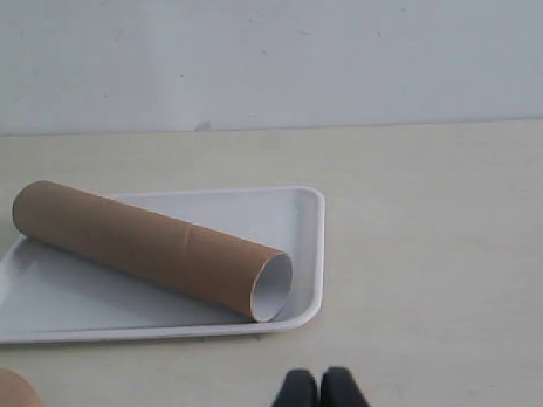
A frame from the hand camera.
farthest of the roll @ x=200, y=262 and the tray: tray
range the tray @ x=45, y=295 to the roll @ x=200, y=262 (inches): 5.8
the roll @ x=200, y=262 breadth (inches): 1.9
